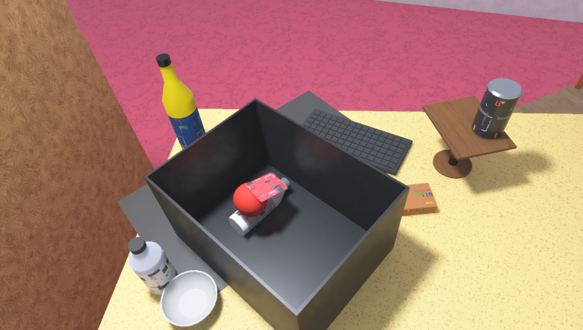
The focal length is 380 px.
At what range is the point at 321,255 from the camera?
84.1 cm

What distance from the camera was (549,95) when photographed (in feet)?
5.853

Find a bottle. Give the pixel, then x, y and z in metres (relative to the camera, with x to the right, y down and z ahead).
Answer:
(150, 265), at (-0.268, 0.191, 0.728)

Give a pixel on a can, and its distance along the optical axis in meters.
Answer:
(496, 108), 0.781 meters

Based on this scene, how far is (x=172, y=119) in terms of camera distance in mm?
962

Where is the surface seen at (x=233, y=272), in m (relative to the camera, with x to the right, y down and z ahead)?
(-0.104, 0.193, 0.686)

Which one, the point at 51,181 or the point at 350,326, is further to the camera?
the point at 51,181

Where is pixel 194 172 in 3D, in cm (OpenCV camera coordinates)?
(-21.1, 1.6, 83.3)

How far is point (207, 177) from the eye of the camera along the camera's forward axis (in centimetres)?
87.6

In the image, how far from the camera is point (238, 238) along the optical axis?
34.79 inches

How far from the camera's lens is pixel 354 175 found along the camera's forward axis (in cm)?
77.0

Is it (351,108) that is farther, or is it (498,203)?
(351,108)

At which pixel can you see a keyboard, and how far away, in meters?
(361, 140), 1.045 meters

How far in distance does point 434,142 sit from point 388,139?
5.04 inches

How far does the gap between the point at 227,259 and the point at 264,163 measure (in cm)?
41.2

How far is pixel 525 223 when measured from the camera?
86.4 centimetres

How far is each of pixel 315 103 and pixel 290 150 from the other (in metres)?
0.335

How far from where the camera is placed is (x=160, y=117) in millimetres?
2582

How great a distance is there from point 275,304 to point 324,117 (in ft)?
2.082

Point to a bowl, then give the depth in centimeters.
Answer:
(188, 298), 79.6 centimeters

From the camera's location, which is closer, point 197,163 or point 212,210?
point 197,163
